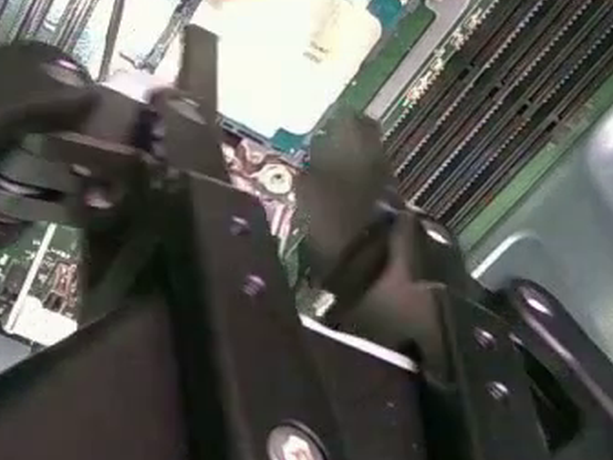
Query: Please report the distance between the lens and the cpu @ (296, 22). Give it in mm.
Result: ~176mm
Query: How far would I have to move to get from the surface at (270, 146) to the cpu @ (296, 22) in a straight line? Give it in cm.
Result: ~3.9cm
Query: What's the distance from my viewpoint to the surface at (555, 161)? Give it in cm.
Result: ~21.6cm
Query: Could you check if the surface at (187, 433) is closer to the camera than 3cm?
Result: no
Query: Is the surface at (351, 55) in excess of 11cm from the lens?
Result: yes
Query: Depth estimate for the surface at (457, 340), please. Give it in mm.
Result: ~99mm
